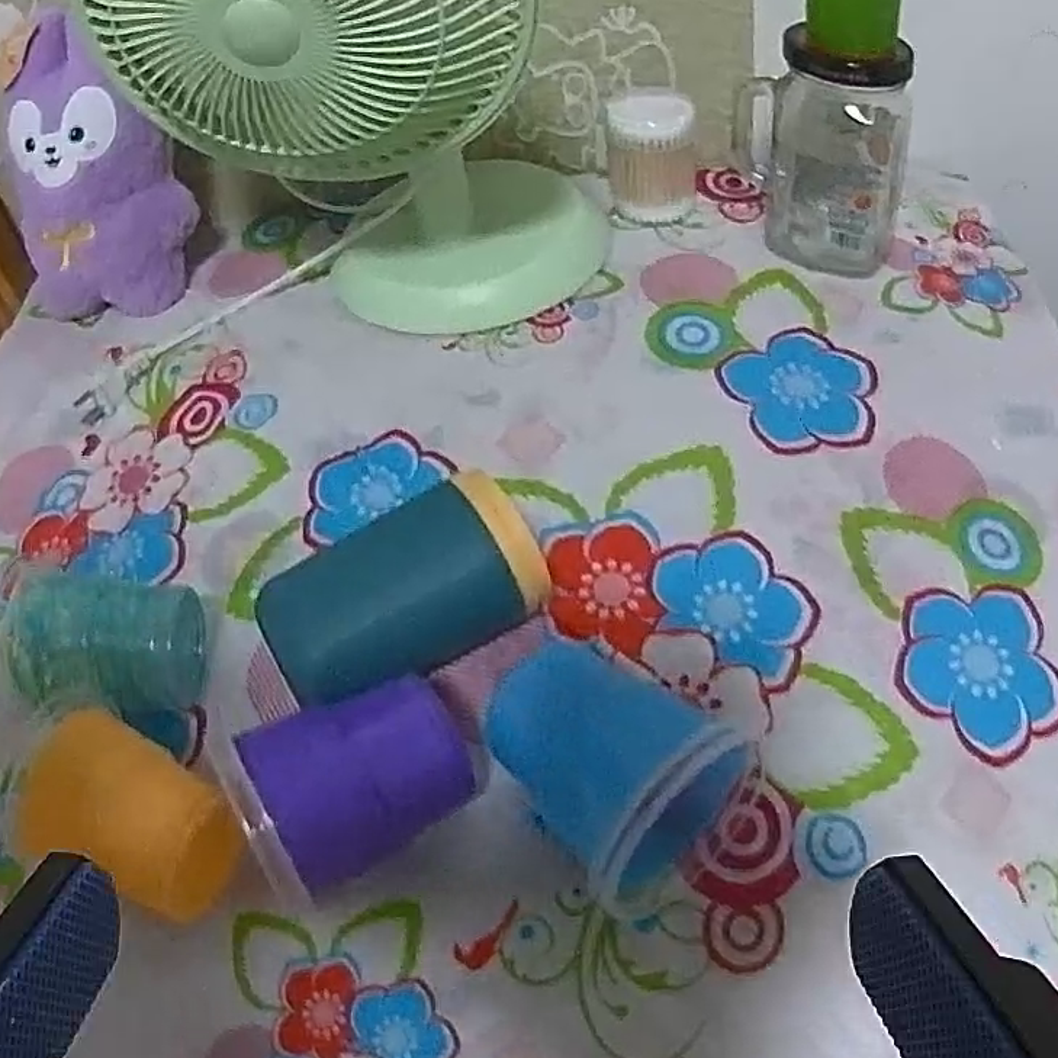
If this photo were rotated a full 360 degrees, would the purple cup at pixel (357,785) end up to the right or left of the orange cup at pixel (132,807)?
right
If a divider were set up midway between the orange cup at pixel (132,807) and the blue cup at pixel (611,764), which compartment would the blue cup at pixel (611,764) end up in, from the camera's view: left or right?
right
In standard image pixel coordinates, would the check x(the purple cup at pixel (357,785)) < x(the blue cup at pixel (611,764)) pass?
yes
